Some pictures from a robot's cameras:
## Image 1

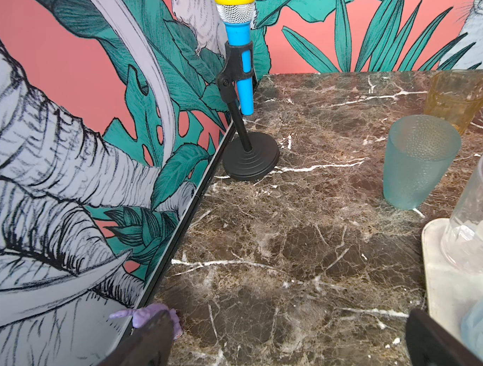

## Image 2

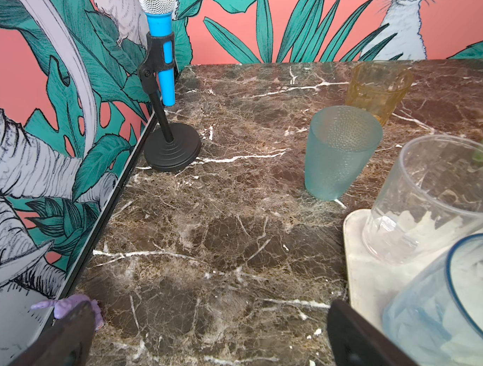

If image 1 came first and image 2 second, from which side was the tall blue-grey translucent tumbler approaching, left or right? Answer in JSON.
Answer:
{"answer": "right"}
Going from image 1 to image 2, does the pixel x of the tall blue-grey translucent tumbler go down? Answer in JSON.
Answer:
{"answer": "yes"}
